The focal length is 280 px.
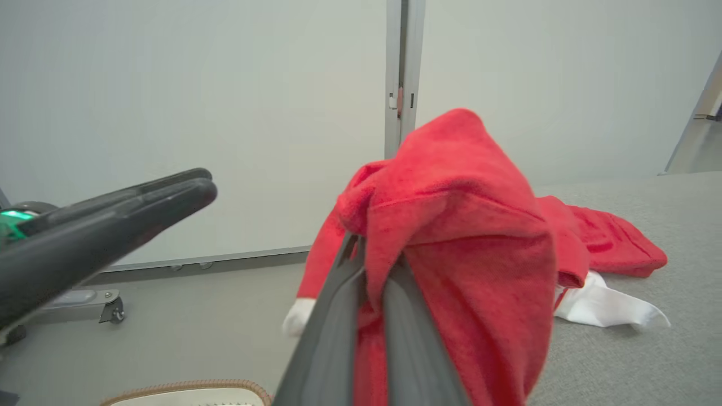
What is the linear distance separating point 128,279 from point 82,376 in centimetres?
31.0

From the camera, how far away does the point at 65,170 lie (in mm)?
624

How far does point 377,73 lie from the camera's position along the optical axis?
2.120 feet

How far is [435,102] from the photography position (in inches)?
27.35

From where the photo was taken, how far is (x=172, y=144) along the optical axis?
0.640 metres

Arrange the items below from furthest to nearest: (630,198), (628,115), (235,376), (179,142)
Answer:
(628,115), (179,142), (235,376), (630,198)

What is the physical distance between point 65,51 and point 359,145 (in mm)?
638

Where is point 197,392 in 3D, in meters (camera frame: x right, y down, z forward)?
(-0.253, 0.297, 0.419)

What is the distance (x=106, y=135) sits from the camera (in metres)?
0.607

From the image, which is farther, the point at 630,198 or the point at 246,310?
the point at 246,310

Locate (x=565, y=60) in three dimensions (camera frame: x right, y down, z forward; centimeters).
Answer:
(52.2, -36.2, 68.9)

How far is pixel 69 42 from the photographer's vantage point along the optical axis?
1.677 feet

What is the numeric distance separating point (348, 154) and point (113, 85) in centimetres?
52.9

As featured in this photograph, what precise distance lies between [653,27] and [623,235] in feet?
2.516

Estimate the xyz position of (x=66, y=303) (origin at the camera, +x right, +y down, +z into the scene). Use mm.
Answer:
(-722, 249, 644)

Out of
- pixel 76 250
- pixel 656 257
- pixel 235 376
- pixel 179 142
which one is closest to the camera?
pixel 76 250

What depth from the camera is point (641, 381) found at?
8.28 inches

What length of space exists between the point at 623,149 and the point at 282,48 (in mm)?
1035

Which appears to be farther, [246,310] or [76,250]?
[246,310]

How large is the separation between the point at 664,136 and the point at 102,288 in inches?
70.41

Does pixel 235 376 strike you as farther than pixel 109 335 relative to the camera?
No

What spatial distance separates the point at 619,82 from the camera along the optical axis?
736 millimetres

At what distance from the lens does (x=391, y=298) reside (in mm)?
72
